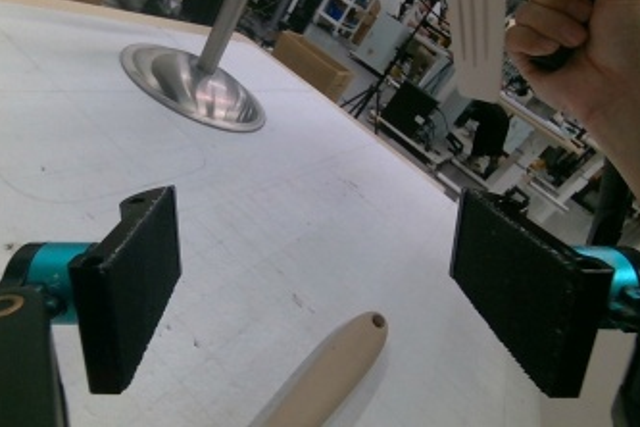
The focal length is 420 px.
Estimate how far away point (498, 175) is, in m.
2.944
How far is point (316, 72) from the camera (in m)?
2.192
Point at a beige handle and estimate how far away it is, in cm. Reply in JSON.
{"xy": [348, 351], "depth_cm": 20.7}
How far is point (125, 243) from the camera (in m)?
0.073
